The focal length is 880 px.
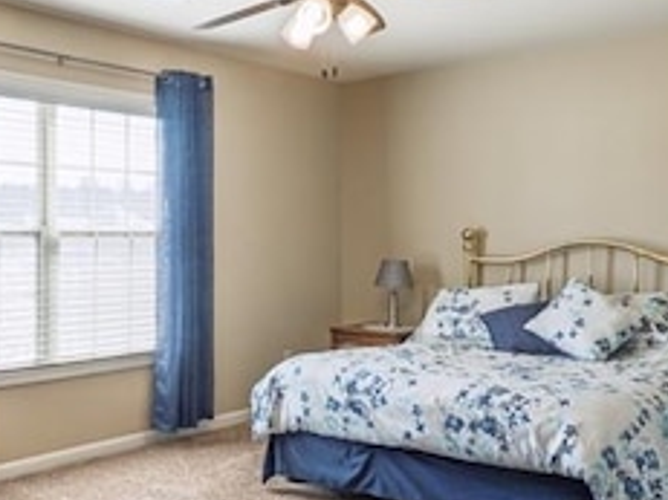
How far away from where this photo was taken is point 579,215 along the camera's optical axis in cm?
568

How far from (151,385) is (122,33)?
2.05 m

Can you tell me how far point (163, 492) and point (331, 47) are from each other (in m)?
2.82

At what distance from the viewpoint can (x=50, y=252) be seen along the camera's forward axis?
4.50 meters

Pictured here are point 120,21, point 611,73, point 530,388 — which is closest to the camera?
point 530,388

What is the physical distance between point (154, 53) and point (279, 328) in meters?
2.07

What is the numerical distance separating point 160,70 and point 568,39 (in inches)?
94.2

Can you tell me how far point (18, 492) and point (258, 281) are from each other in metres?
2.28

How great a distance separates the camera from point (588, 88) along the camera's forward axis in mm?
5622

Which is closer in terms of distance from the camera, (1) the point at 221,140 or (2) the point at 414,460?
(2) the point at 414,460

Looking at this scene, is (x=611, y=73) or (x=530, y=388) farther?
(x=611, y=73)

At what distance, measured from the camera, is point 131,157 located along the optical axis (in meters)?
4.97

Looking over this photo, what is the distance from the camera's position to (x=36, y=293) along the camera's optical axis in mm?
4445

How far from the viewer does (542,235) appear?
5.81 meters

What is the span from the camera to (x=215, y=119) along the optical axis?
18.0 ft

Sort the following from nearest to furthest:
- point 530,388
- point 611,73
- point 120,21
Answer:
point 530,388 → point 120,21 → point 611,73

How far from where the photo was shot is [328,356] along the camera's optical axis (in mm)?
4437

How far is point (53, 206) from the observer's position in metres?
4.49

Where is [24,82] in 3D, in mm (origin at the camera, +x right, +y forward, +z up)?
(-1591, 4284, 863)

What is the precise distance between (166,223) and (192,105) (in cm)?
74

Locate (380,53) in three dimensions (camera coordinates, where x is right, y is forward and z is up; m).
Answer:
(0.25, 5.64, 1.24)

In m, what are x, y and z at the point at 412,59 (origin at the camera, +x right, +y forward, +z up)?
(0.46, 5.87, 1.24)
